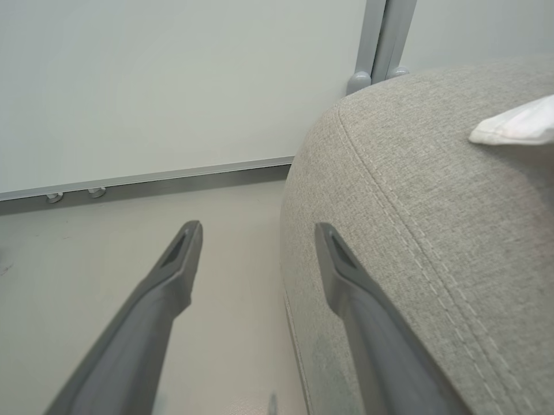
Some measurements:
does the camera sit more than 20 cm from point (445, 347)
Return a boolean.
false
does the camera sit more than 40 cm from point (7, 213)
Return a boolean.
true
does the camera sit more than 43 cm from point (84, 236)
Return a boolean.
true
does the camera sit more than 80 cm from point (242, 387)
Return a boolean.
false
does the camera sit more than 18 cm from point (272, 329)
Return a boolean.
true
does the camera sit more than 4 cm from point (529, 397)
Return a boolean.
true
